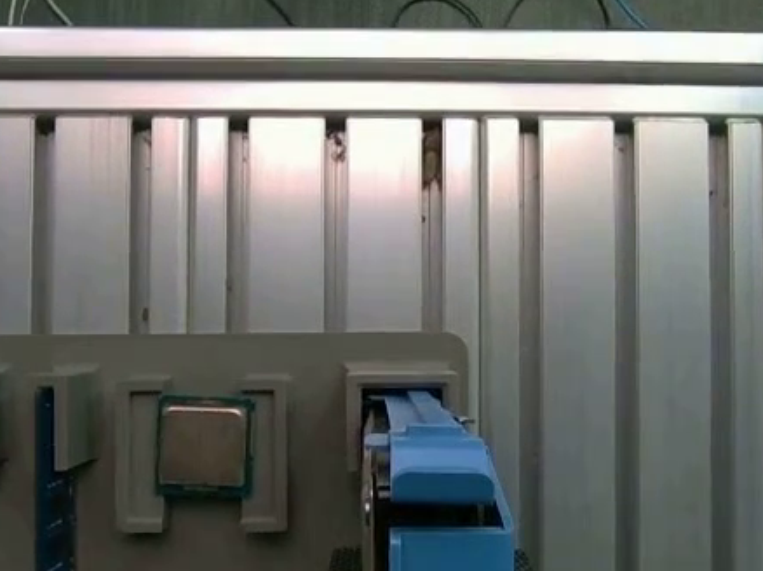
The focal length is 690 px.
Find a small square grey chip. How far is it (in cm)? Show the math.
Position in the image: (204, 453)
Edge pixels: (203, 494), (206, 397)
Size in pixels = sqrt((206 - 203)**2 + (494 - 397)**2) = 97 px
True size ~ 3.7 cm
Depth = focal length * true size / size in pixels = 690 * 3.7 / 97 = 26.3 cm
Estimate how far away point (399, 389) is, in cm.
24.5
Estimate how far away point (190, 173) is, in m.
0.286
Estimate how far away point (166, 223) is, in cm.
28.4
